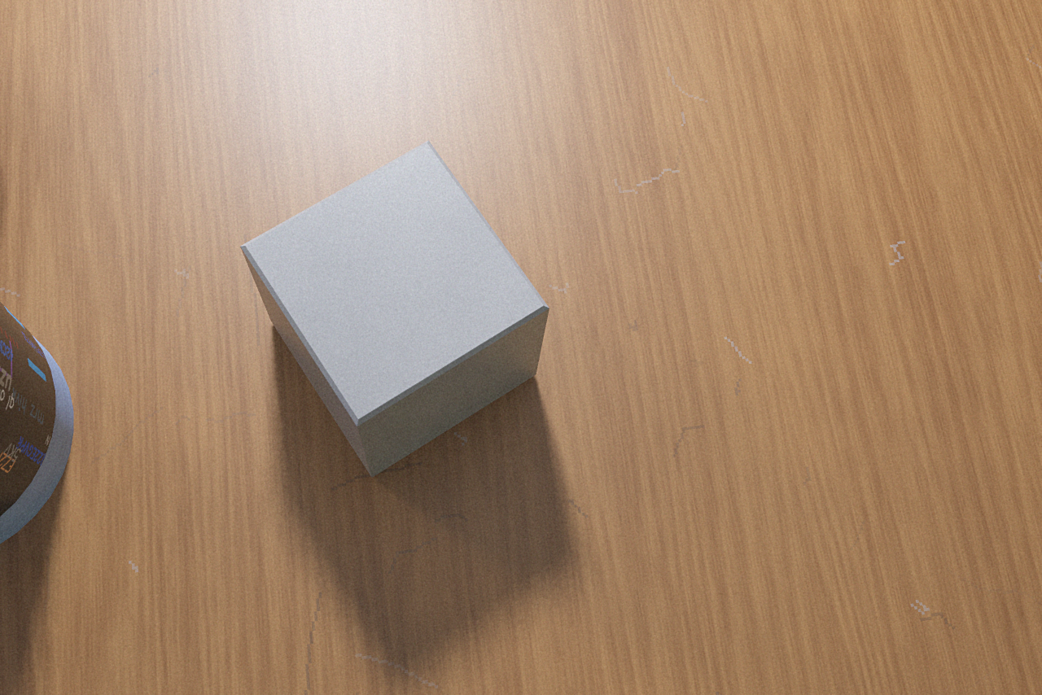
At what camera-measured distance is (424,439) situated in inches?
12.01

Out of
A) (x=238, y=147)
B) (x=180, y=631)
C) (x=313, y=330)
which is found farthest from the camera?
(x=238, y=147)

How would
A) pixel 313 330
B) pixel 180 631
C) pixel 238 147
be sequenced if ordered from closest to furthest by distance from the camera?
pixel 313 330 → pixel 180 631 → pixel 238 147

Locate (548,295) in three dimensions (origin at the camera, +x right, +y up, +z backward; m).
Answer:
(0.007, 0.014, -0.327)

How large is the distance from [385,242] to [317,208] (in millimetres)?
18

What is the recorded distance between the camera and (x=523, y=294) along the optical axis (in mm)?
272

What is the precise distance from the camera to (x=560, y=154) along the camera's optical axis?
341mm

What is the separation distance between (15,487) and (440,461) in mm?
101

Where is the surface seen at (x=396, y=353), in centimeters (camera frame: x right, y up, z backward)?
(-2.7, -0.1, -26.6)

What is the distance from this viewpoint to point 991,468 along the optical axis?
0.317 meters

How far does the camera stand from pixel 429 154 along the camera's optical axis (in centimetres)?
28.2

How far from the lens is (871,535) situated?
0.309m

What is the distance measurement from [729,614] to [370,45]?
187 mm

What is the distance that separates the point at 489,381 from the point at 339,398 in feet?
0.149

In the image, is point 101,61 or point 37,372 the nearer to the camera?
point 37,372

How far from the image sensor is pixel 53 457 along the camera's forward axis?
0.296 metres

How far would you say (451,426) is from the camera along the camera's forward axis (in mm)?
311

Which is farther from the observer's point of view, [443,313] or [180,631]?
[180,631]

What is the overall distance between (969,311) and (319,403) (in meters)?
0.177

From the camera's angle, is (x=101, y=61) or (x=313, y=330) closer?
(x=313, y=330)

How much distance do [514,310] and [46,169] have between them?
5.81 inches

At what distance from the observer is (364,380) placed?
0.864 ft

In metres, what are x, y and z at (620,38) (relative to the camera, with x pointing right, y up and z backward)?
(0.029, 0.090, -0.354)
